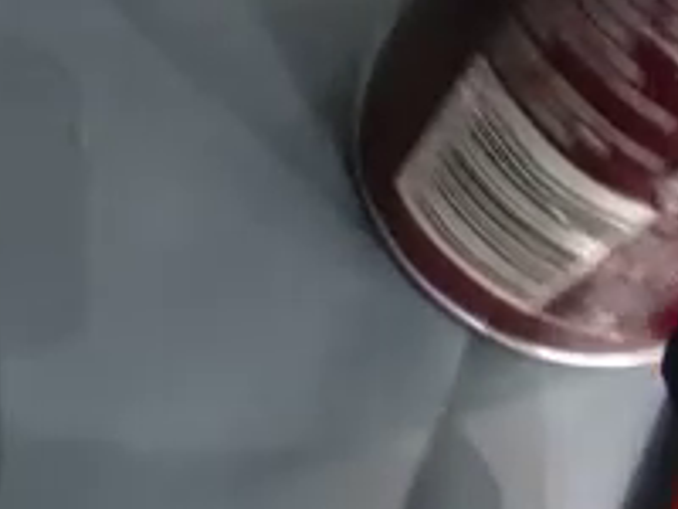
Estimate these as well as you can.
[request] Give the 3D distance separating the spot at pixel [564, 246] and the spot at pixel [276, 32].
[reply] about 2.4 inches
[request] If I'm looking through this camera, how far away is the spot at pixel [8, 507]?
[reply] about 5.4 inches
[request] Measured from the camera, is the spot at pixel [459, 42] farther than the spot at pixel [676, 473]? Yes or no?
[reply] no
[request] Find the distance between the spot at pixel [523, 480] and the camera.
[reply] about 6.1 inches
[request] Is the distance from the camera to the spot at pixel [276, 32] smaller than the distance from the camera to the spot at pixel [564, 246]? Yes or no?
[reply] no
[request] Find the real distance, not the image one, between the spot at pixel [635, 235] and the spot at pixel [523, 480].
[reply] about 1.7 inches
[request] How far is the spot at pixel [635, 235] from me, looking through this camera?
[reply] about 5.0 inches
